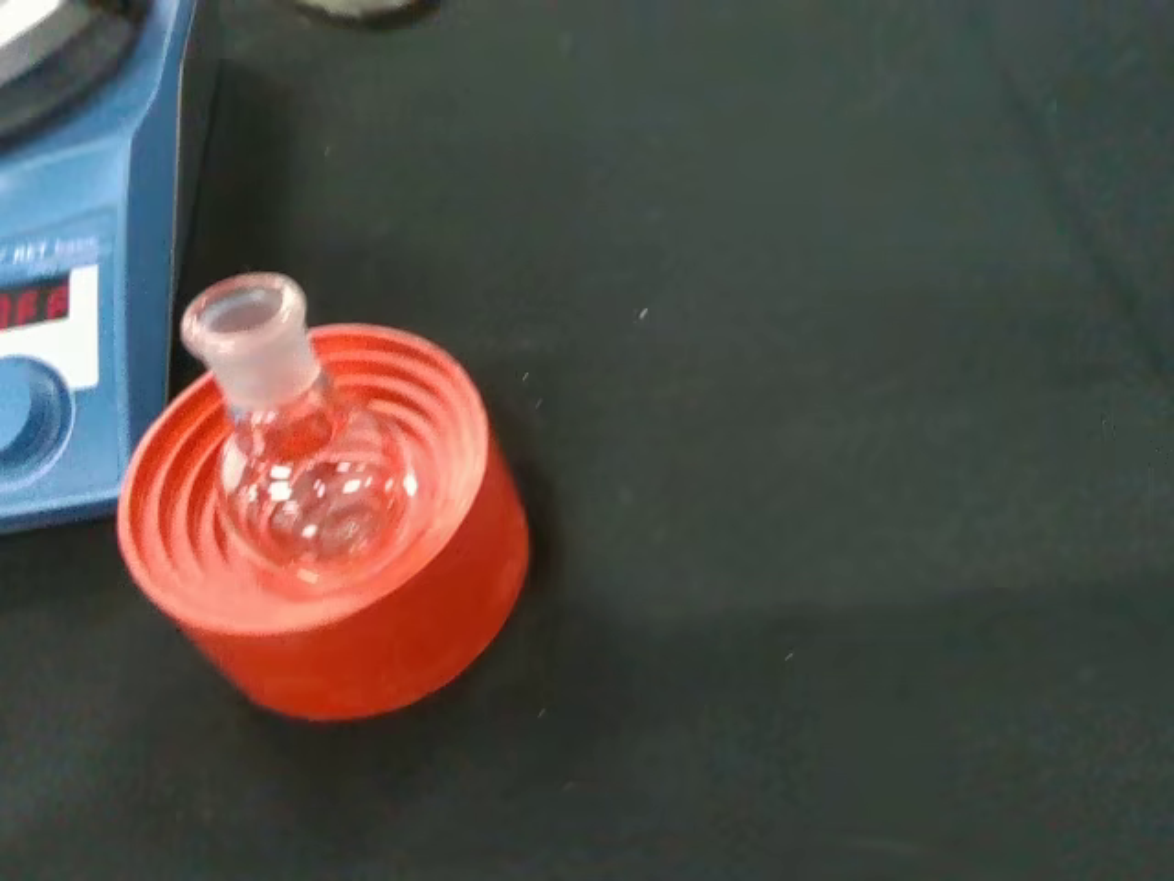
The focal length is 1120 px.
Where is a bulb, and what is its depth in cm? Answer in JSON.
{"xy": [316, 490], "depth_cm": 27.1}
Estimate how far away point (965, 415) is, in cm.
31.7
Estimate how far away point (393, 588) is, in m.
0.253
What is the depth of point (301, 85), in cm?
46.3
